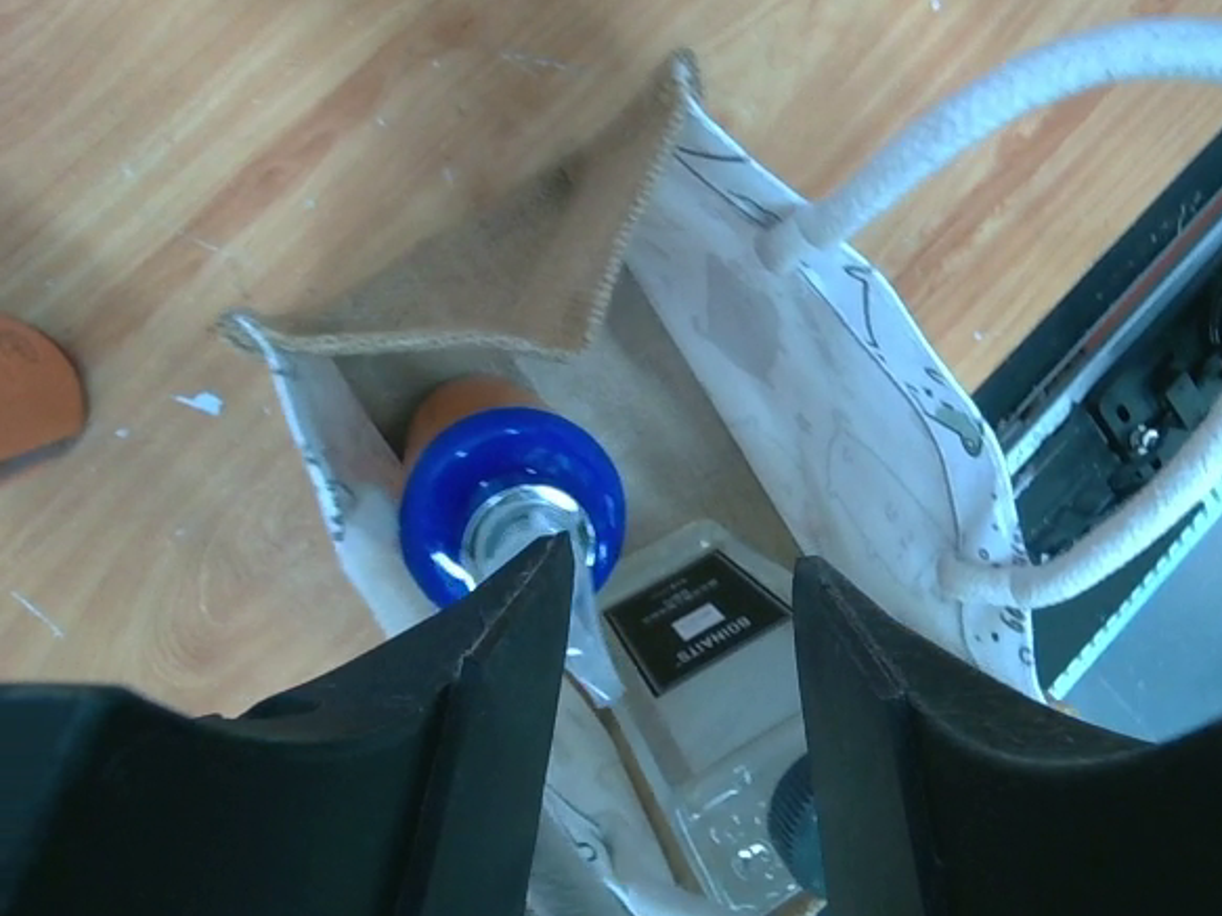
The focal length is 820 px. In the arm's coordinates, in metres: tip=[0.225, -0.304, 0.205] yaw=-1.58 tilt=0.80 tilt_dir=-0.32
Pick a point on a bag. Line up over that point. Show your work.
Bag: at (877, 464)
Spot straight below the gripper: (624, 511)
Error right in the picture ≈ 0.093 m
Error up in the picture ≈ 0.004 m
Picture right, in the arm's axes = (cos(yaw), sin(yaw)) = (cos(-1.58), sin(-1.58)) = (-0.009, -1.000)
Picture up, in the arm's axes = (-sin(yaw), cos(yaw)) = (1.000, -0.009)
Move = error right × picture right + error up × picture up = 0.093 × (-0.009, -1.000) + 0.004 × (1.000, -0.009) = (0.003, -0.093) m
New position = tip + move = (0.225, -0.304) + (0.003, -0.093) = (0.228, -0.397) m
Distance to move = √(0.003² + (-0.093)²) = 0.093 m
Lined up before moving (within 0.02 m)? 0.093 ≥ 0.02, so no
